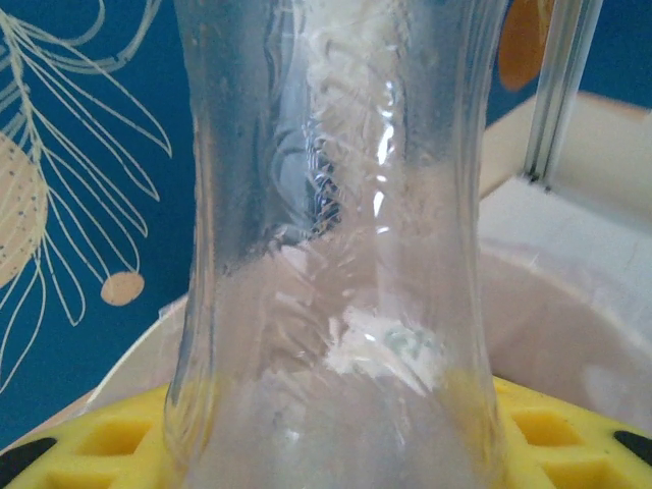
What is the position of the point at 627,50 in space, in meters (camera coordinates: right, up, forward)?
(0.381, 0.245, 0.503)

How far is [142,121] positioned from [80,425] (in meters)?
0.270

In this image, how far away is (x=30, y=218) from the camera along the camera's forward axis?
27.9 cm

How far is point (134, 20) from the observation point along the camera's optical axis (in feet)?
0.839

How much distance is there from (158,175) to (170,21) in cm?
11.2

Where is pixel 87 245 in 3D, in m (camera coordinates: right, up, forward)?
(-0.189, -0.001, 0.313)

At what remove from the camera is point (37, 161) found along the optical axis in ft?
0.867

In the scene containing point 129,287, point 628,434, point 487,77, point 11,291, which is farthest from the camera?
point 487,77

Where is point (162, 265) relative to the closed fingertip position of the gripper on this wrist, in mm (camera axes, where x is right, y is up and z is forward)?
(-151, 15, 271)

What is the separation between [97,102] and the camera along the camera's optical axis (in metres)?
0.267

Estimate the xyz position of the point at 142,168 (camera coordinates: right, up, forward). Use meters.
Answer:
(-0.142, 0.058, 0.308)

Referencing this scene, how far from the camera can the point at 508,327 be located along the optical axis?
0.213m

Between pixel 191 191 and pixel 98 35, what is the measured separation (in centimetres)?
13.0

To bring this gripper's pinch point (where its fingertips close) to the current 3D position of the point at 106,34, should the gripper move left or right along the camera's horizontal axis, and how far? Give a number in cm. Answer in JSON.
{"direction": "left", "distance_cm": 14.1}

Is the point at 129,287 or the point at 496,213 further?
the point at 496,213

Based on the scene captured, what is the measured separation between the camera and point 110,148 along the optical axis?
0.941 ft

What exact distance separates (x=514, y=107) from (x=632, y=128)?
155 mm

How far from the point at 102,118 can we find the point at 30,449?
0.877 feet

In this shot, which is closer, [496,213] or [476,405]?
[476,405]

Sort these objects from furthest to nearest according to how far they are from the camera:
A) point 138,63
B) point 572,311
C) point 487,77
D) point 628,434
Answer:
point 487,77, point 138,63, point 572,311, point 628,434

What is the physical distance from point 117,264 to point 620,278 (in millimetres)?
576

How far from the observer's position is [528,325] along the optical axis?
0.200m

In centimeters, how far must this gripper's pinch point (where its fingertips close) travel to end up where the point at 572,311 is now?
13.2

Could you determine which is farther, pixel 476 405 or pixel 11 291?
pixel 11 291

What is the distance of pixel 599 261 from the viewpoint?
52.6 cm

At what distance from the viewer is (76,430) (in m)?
0.065

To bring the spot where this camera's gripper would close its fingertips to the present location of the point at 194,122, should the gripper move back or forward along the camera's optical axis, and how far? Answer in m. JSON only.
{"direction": "forward", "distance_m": 0.211}
